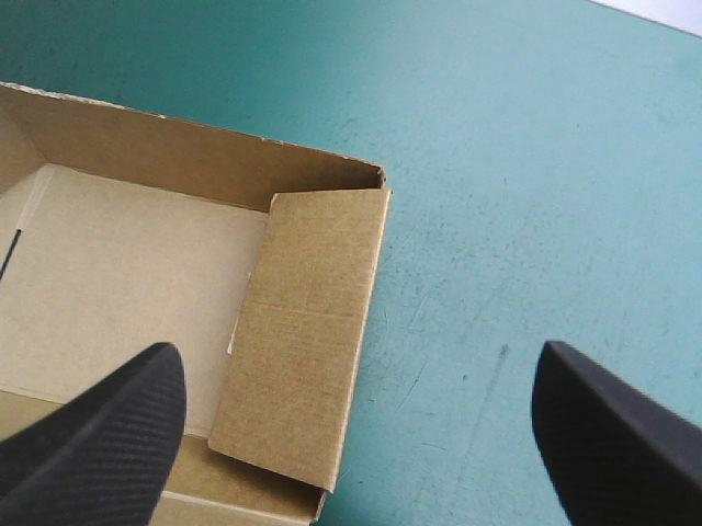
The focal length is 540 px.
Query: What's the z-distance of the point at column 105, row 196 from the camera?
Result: The point at column 105, row 196 sits about 431 millimeters away.
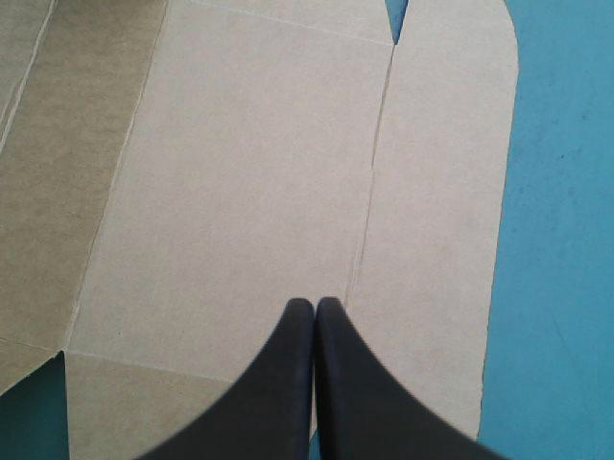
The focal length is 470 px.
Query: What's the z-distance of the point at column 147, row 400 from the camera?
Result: The point at column 147, row 400 sits about 319 millimeters away.
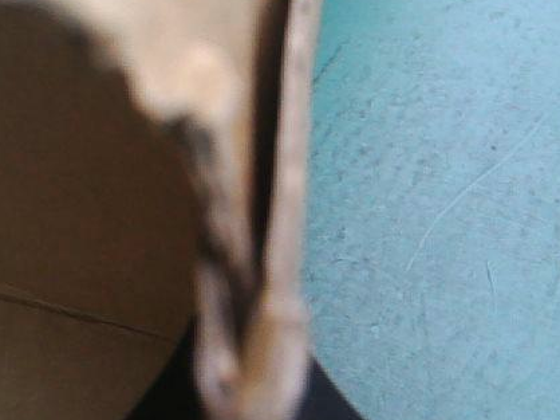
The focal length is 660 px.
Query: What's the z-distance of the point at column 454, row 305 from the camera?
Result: The point at column 454, row 305 sits about 242 millimeters away.
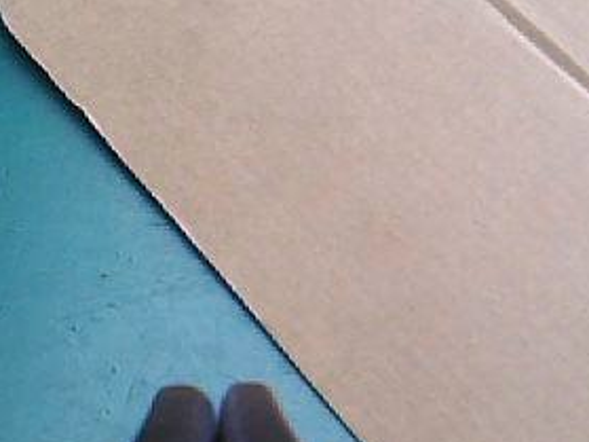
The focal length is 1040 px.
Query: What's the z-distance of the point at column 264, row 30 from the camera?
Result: The point at column 264, row 30 sits about 295 millimeters away.
